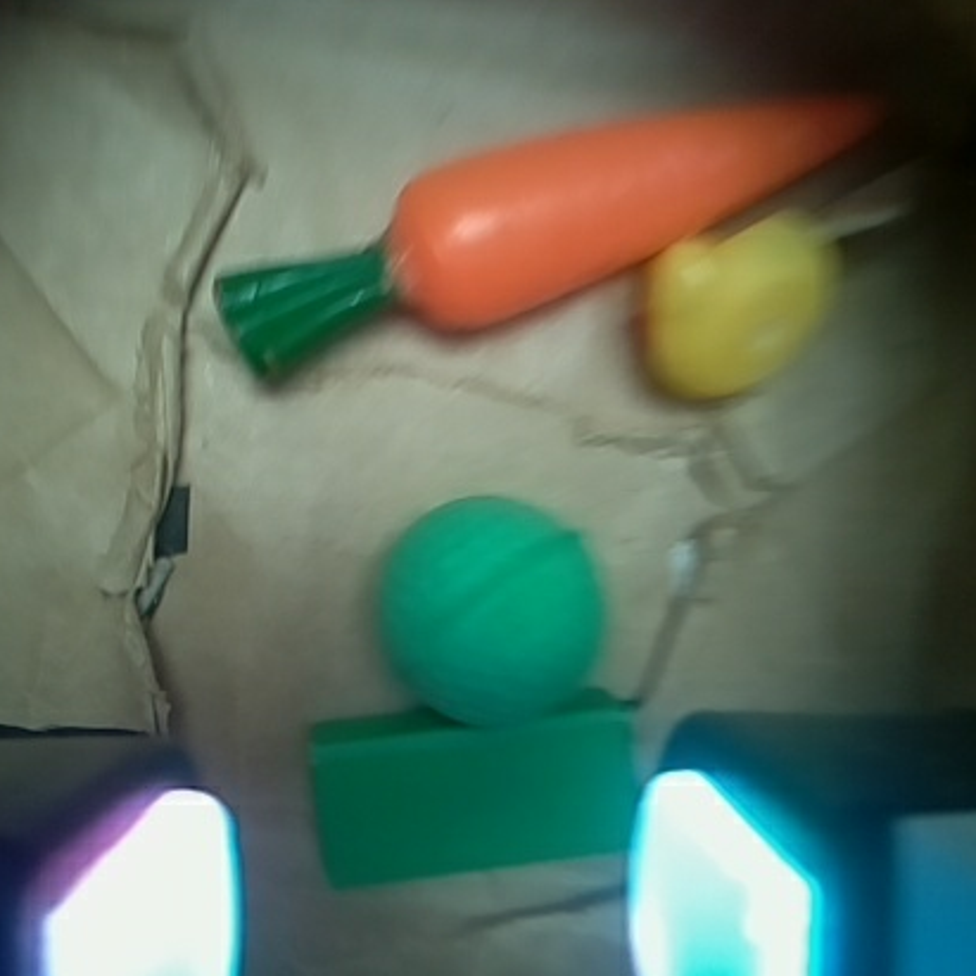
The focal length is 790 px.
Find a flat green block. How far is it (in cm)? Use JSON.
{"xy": [473, 791], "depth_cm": 14.4}
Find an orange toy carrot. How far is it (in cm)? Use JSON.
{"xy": [620, 210], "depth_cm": 13.4}
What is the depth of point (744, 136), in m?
0.14
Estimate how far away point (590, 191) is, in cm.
13.4
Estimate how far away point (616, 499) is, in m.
0.15
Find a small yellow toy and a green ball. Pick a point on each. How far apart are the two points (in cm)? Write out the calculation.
Small yellow toy: at (742, 307), depth ≈ 13.1 cm
Green ball: at (492, 609), depth ≈ 12.5 cm
Offset in the image plane ≈ 6.6 cm
Depth offset = 13.1 - 12.5 = 0.6 cm
Distance = sqrt(offset in the image plane^2 + depth offset^2) = sqrt(6.6^2 + 0.6^2) = 6.6 cm
